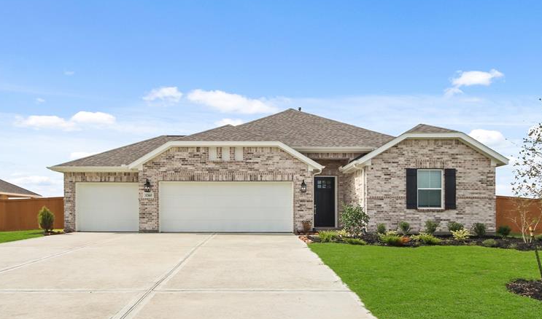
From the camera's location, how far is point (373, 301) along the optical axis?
6461mm

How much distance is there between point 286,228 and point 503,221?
938cm

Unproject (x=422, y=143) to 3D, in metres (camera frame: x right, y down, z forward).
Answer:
(5.82, -0.60, 17.30)

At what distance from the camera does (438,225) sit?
1707cm

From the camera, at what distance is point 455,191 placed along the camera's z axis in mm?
17206

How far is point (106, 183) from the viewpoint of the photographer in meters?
18.8

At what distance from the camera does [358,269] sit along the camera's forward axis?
9.18m

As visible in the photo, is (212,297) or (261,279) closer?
(212,297)

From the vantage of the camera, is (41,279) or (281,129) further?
(281,129)

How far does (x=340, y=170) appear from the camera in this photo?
1982cm

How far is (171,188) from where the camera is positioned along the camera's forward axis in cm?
1800

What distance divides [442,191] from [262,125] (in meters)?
9.06

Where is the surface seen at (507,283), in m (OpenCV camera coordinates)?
(4.15, 2.19, 7.82)

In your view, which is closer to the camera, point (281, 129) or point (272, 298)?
point (272, 298)

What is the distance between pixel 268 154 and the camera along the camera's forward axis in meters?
18.0

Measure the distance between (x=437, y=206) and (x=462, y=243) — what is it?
302cm

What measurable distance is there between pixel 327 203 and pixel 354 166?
309 cm

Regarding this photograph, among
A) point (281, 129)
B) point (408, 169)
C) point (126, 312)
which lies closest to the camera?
point (126, 312)

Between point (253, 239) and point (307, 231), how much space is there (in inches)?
128

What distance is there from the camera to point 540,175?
7571mm

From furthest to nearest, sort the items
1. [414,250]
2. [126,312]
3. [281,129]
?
[281,129]
[414,250]
[126,312]

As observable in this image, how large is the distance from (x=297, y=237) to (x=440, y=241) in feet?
16.0

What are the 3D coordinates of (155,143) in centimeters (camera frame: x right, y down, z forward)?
(-580, -82, 2221)
